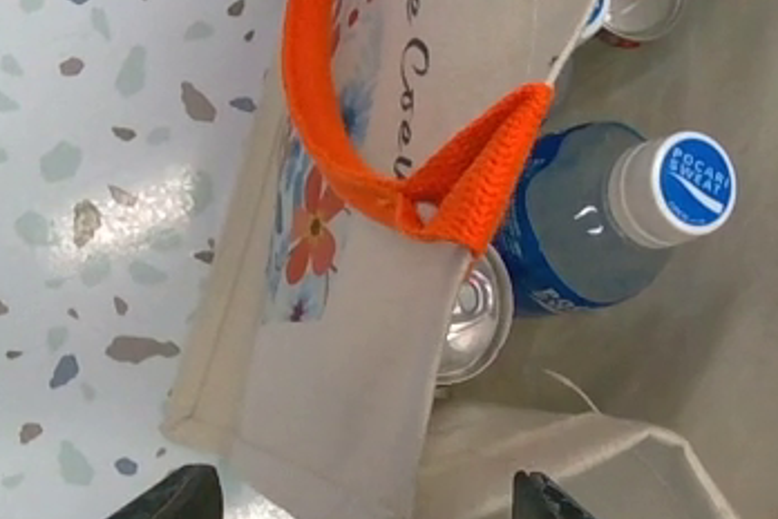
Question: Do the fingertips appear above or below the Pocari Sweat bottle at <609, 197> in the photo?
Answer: below

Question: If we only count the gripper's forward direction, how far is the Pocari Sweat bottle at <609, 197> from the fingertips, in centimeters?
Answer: 12.1 cm

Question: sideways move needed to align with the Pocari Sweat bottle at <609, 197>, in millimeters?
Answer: right 67 mm

